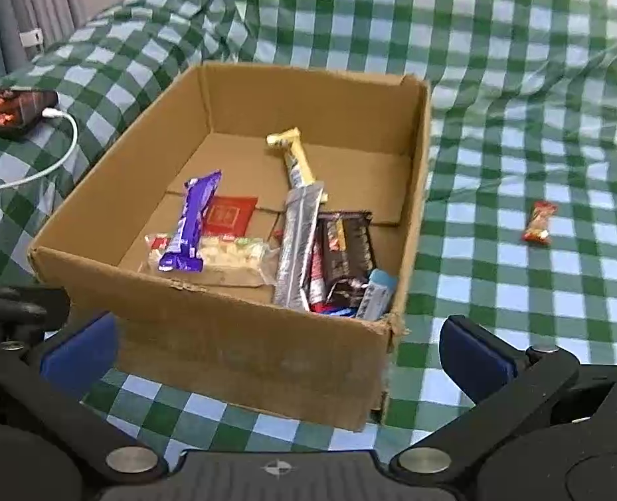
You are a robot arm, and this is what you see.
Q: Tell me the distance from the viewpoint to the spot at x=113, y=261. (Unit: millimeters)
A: 452 mm
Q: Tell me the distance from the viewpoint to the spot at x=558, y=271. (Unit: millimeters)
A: 472 mm
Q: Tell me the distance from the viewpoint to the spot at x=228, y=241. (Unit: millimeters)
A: 446 mm
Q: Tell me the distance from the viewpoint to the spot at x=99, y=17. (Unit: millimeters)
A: 637 mm
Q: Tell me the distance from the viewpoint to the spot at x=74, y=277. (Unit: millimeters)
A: 337 mm
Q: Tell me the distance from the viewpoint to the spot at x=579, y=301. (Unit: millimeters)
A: 441 mm
